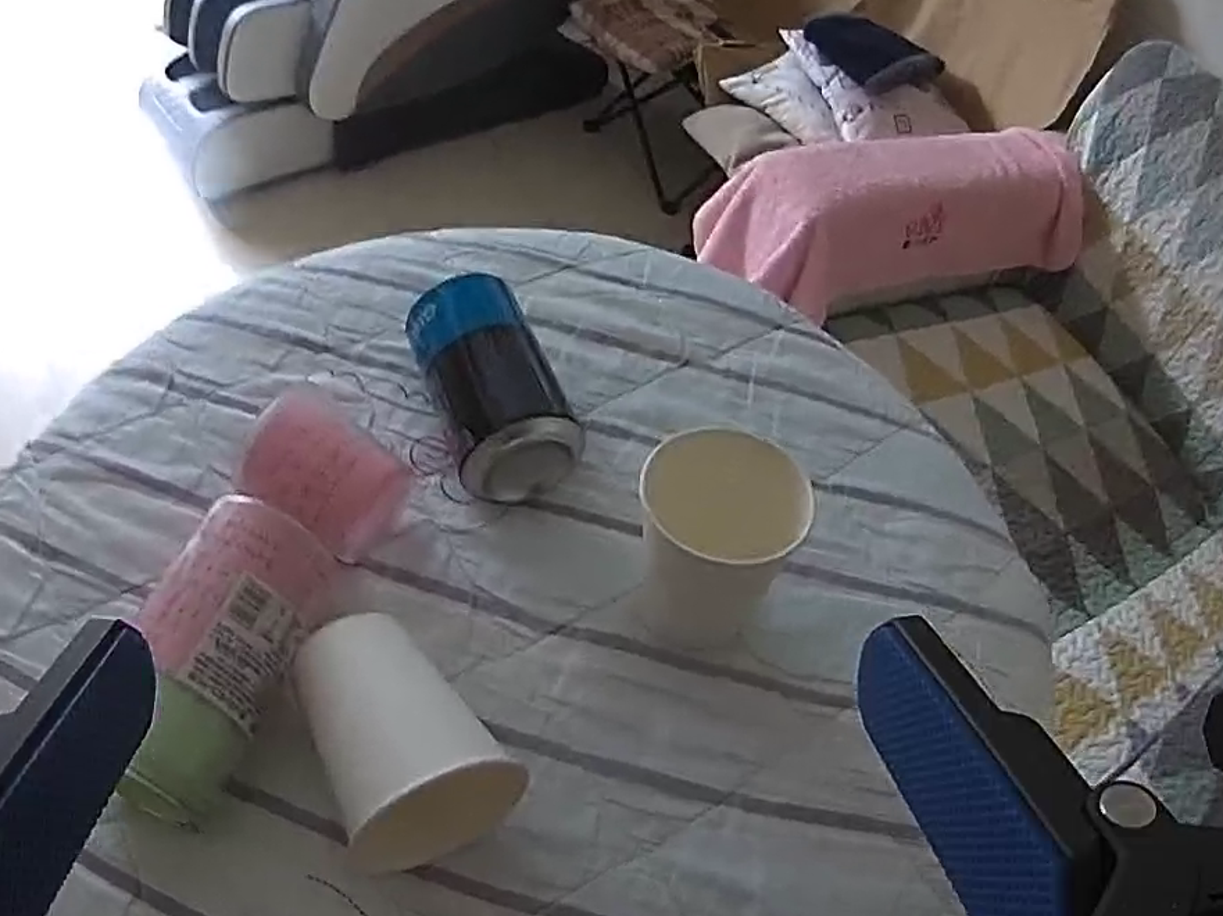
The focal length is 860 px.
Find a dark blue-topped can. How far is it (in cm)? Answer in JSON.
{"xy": [476, 350], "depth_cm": 43.6}
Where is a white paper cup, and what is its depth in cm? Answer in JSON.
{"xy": [422, 783], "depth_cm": 26.6}
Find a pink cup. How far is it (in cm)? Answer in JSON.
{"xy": [307, 457], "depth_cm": 38.5}
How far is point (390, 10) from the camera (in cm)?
167.7
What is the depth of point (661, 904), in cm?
29.6
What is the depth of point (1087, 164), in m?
1.07
